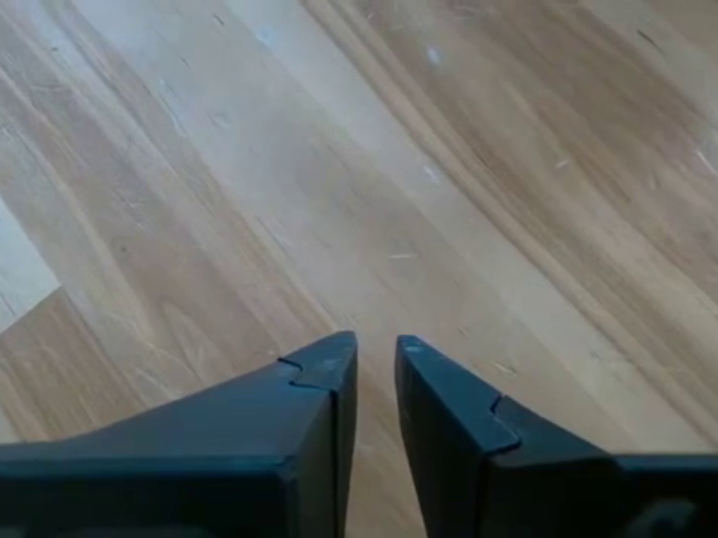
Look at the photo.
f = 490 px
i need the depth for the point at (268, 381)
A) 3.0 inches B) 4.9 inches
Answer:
A) 3.0 inches
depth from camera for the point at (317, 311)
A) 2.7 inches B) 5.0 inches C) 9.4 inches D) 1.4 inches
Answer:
B) 5.0 inches
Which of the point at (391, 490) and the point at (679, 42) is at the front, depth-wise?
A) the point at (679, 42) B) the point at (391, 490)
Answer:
B) the point at (391, 490)
